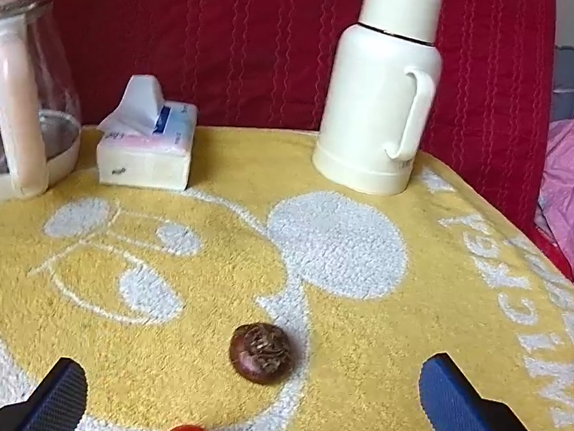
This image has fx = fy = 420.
> Someone faces the lens and wants the dark wrinkled fruit at pixel <262, 357>. Starting from the cream thermos flask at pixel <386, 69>, which way should they reach, their right or left?
right
> Pushing the dark wrinkled fruit at pixel <262, 357> away from the cream thermos flask: right or left, camera view?
left
> Which would be easier to squeeze onto a nearly full shelf, the cream thermos flask or the dark wrinkled fruit at pixel <262, 357>?
the dark wrinkled fruit
> Which word should go in the gap of 'in real life, the dark wrinkled fruit at pixel <262, 357> is ___ than the cream thermos flask', bigger or smaller?
smaller
> If the dark wrinkled fruit at pixel <262, 357> is ranked as less distant from the camera than the cream thermos flask, is that ranking wrong or correct?
correct
